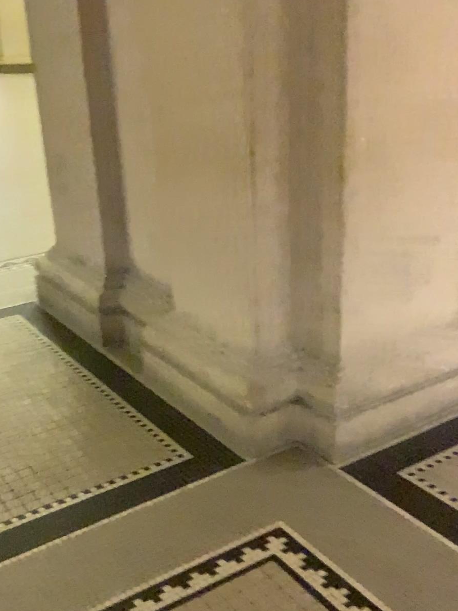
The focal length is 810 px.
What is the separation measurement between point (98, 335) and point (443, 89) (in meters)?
1.65

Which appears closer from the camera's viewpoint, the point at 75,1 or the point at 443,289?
the point at 443,289

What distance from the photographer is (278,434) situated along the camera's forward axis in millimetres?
2537

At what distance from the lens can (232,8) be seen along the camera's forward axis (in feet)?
7.22

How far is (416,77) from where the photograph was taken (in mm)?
2372

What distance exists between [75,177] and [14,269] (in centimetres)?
124

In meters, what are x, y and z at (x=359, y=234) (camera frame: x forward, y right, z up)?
(2.42, 0.39, 0.21)

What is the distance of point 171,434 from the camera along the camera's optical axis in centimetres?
267

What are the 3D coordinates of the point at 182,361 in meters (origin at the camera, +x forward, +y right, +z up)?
(2.78, -0.16, -0.19)

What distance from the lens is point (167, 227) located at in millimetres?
2842

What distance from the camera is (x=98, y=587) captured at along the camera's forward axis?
197 centimetres

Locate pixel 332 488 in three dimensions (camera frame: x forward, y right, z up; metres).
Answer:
(2.36, 0.30, -0.53)

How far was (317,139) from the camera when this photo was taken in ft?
7.76

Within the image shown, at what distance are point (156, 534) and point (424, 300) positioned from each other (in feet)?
3.84

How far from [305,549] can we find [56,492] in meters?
0.77

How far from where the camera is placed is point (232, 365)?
2.56 m

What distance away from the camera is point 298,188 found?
244 centimetres

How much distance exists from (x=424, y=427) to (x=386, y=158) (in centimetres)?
89

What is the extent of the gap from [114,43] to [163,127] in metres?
0.49
